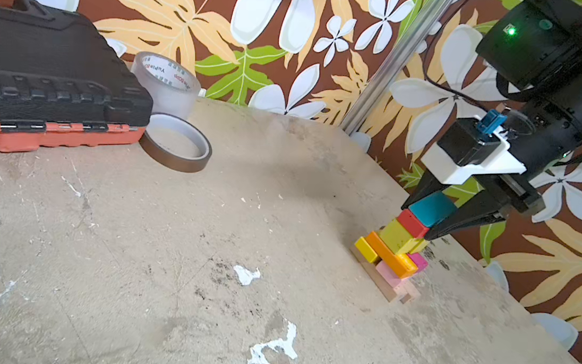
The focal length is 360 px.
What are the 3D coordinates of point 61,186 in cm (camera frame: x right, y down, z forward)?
(-19.7, 0.3, 27.3)

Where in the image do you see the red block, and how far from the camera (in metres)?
(412, 222), 0.434 metres

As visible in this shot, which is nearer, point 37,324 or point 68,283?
point 37,324

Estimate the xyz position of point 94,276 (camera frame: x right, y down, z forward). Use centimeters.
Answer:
(-14.3, 6.4, 23.5)

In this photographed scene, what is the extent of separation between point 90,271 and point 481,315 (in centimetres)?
54.0

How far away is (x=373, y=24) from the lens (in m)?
0.797

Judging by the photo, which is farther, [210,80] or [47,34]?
[210,80]

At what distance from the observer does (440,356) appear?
42.7cm

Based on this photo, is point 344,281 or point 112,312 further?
point 344,281

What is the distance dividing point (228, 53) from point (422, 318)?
18.45 inches

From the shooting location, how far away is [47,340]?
18.7cm

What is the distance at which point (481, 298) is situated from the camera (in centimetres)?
61.4

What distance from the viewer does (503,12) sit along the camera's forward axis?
2.599 ft

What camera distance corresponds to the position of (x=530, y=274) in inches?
29.72

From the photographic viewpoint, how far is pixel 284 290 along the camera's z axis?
351 millimetres

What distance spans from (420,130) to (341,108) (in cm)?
18.2

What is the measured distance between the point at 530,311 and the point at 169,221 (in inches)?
28.26

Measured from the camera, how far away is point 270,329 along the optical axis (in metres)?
0.303
